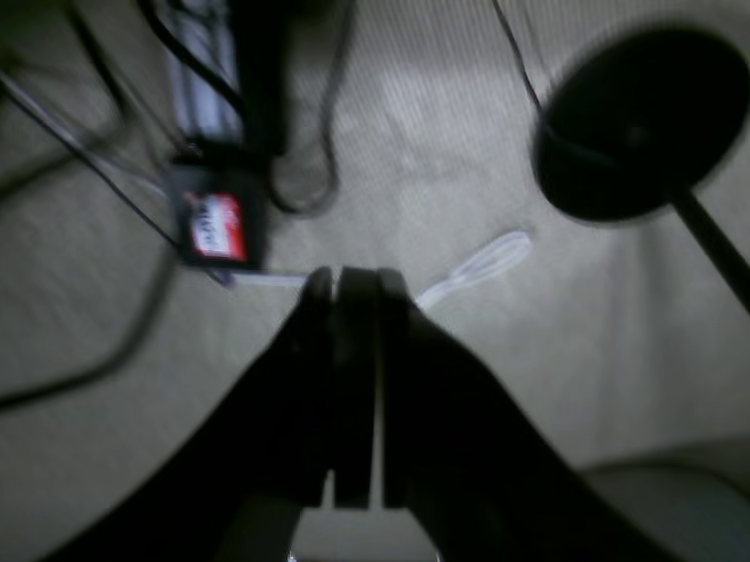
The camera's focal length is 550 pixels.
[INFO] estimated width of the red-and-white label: 5.4 cm
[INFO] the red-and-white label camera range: 55.7 cm
